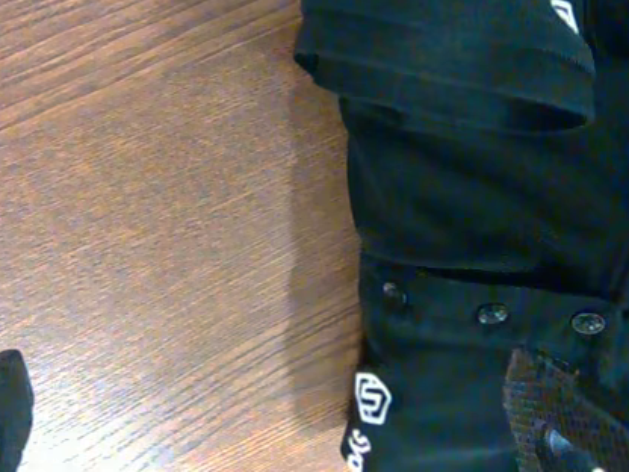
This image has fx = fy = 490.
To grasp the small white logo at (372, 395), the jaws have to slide right.
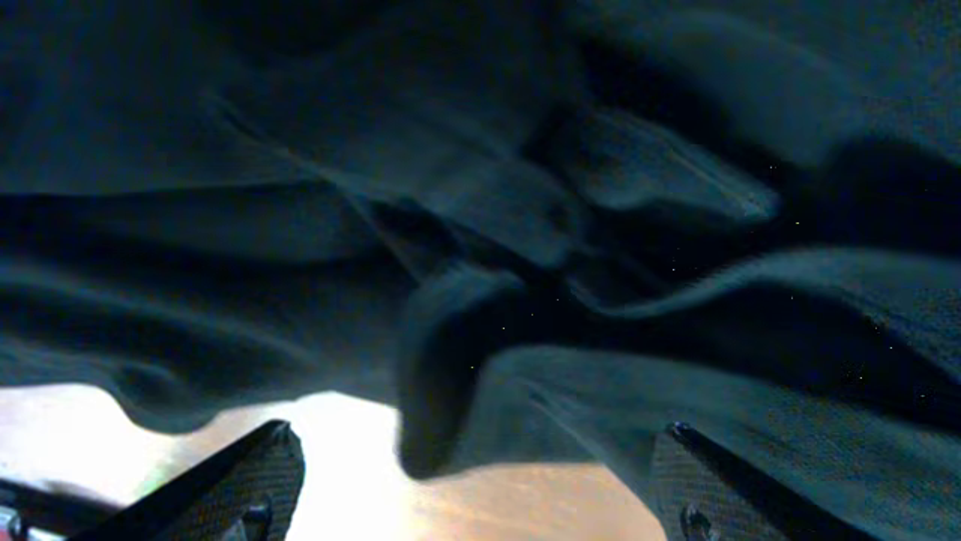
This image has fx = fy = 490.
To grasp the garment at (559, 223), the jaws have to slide right.
